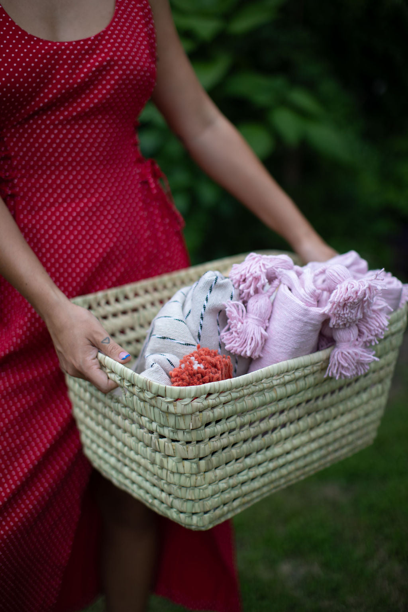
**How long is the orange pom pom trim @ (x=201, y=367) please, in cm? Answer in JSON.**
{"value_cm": 8.5}

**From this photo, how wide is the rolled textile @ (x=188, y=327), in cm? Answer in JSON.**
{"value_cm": 15.1}

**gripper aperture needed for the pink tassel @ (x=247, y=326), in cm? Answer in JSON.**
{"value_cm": 6.2}

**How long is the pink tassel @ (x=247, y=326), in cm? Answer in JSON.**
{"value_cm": 9.4}

